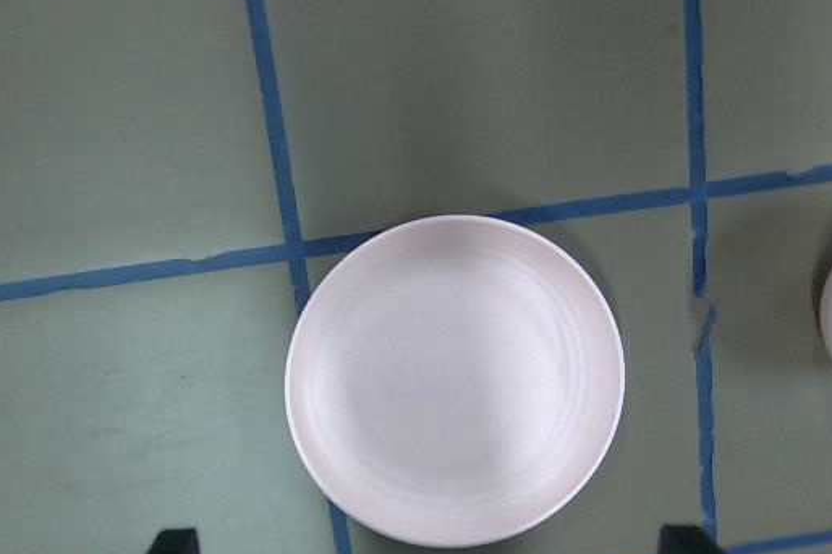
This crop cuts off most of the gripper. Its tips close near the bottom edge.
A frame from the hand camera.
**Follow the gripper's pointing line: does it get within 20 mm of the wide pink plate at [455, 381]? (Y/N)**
N

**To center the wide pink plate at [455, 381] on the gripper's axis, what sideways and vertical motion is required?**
right 32 mm, down 36 mm

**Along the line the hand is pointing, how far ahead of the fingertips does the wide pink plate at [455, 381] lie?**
296 mm

